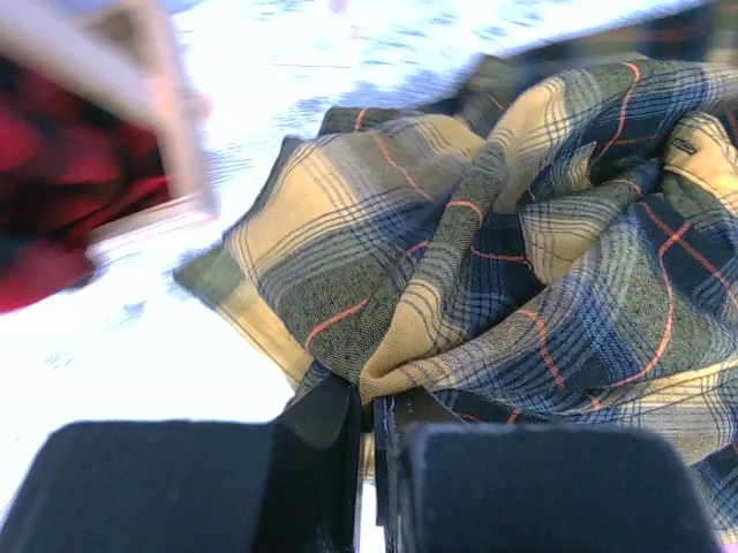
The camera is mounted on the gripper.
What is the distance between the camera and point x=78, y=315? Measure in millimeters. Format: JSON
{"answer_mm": 502}
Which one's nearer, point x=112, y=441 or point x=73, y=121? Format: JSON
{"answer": "point x=112, y=441"}
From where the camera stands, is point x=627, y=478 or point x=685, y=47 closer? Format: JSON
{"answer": "point x=627, y=478"}
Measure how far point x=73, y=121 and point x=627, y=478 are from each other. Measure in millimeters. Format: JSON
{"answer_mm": 460}
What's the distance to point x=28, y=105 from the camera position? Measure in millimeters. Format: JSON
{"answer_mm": 333}
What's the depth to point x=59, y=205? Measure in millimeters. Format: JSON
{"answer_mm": 370}
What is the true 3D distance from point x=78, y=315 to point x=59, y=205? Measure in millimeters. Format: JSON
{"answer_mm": 180}
